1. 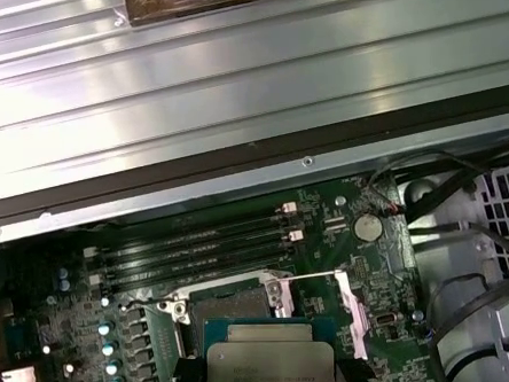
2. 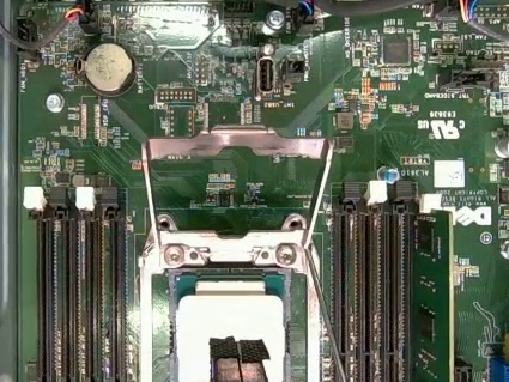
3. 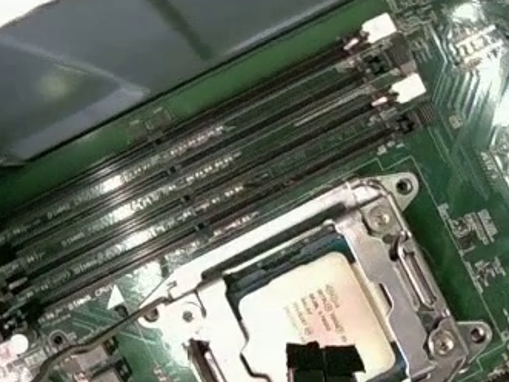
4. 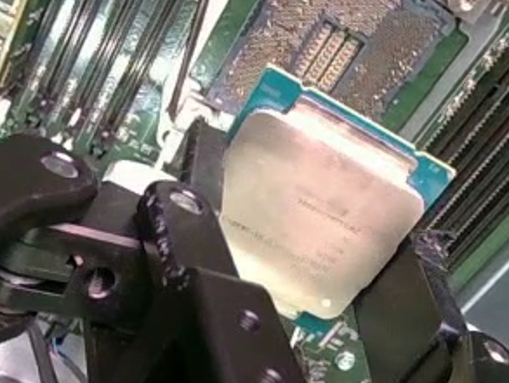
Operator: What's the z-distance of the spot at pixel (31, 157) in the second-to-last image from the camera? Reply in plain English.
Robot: 20.3 cm or so.
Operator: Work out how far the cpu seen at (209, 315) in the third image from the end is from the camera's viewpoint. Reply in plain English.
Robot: Roughly 19.4 cm.
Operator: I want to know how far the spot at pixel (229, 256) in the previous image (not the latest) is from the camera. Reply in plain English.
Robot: The camera is 20.4 cm from the spot at pixel (229, 256) in the previous image (not the latest).
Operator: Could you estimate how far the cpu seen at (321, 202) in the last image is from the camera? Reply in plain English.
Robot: That's 14.4 cm.
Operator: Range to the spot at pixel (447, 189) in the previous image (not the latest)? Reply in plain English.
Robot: About 20.2 cm.
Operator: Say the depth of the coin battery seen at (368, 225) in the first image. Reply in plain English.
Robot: 33.5 cm.
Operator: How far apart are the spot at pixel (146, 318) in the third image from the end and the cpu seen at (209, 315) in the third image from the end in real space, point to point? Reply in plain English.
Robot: 2.8 cm
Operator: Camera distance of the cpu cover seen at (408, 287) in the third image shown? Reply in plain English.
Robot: Its depth is about 19.9 cm.
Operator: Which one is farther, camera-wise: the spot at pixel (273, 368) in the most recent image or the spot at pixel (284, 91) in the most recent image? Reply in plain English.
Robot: The spot at pixel (284, 91) in the most recent image is more distant.
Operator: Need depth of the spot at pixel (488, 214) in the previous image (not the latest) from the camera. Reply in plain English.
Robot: 20.2 cm from the camera.
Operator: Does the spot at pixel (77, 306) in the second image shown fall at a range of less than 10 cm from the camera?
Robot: No.
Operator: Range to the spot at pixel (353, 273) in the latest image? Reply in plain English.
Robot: 15.2 cm, roughly.
